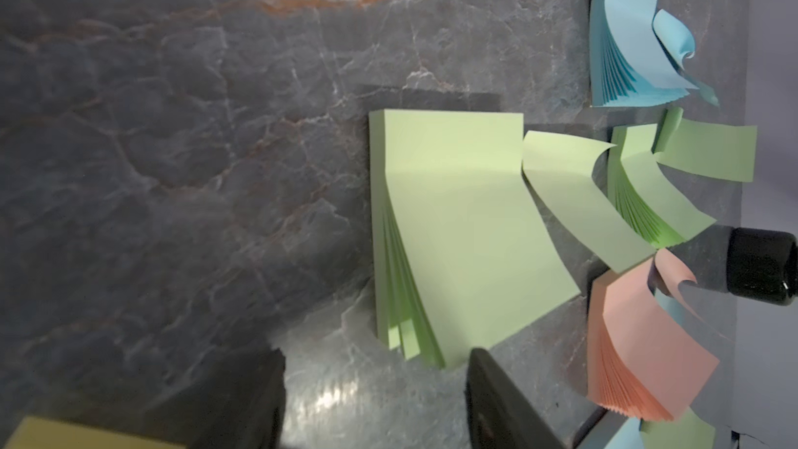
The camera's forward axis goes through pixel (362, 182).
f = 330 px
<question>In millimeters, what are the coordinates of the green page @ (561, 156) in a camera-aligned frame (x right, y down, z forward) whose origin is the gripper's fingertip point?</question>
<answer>[102, -63, 79]</answer>
